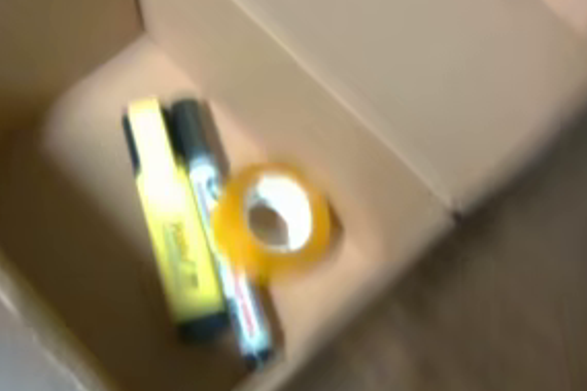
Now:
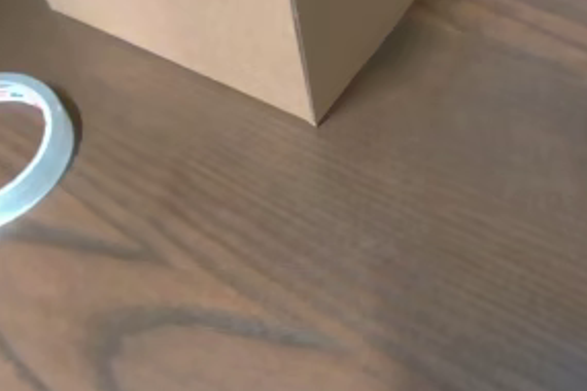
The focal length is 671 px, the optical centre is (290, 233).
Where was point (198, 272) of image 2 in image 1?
out of view
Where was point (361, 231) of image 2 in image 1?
out of view
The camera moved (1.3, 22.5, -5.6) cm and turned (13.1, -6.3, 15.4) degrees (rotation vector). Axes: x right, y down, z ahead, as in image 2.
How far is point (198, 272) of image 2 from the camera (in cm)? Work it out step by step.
Same point in image 1: out of view, so can't triangulate
Estimated depth ≈ 29.4 cm
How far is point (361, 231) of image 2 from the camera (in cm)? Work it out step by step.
Same point in image 1: out of view, so can't triangulate
Estimated depth ≈ 29.2 cm
